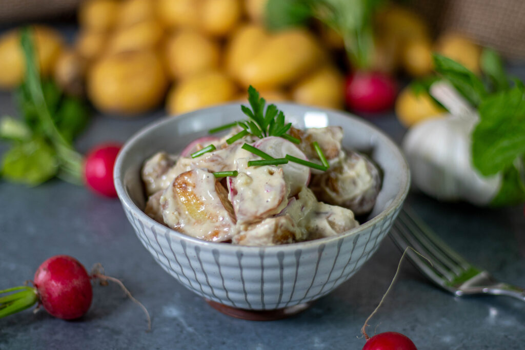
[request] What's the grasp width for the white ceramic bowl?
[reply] I'd estimate 4.3 in.
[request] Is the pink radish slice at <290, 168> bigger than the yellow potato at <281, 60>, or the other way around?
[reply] my pick is the yellow potato
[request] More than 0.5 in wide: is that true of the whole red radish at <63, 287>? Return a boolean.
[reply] True
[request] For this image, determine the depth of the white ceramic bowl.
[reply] Around 11.7 in.
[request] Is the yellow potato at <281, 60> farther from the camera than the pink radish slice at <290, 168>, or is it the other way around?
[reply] The yellow potato sits farther back.
